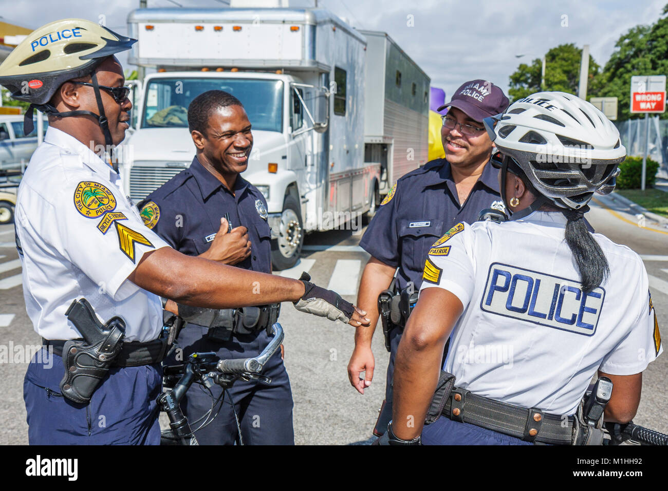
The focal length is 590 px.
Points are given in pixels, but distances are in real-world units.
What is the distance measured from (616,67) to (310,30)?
45.5m

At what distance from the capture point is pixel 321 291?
83.3 inches

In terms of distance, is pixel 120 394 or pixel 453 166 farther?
pixel 453 166

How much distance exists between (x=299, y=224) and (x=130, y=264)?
25.5 ft

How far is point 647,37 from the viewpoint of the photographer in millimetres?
43188

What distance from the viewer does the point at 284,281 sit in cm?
203

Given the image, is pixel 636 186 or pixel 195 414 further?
pixel 636 186

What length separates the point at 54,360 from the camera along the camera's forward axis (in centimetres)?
196

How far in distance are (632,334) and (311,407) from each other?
3029mm

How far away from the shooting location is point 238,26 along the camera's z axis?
8961mm

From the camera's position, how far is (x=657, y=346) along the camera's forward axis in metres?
1.91

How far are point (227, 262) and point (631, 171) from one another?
23337 mm

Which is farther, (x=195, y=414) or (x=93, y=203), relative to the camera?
(x=195, y=414)

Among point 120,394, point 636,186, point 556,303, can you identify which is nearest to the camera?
point 556,303

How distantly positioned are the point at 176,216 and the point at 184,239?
12cm

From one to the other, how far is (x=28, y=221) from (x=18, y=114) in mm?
27521

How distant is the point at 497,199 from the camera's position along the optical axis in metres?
2.95

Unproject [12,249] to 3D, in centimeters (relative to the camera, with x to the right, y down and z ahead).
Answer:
(-591, 8, 1093)

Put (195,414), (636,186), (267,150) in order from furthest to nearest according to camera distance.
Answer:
(636,186) > (267,150) > (195,414)

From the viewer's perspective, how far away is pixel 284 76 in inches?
353

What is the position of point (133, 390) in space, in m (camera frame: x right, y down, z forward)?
(-0.69, 0.50, 2.05)

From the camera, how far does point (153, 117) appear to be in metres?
9.27

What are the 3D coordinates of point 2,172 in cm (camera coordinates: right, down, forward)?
(-1056, -233, 1895)
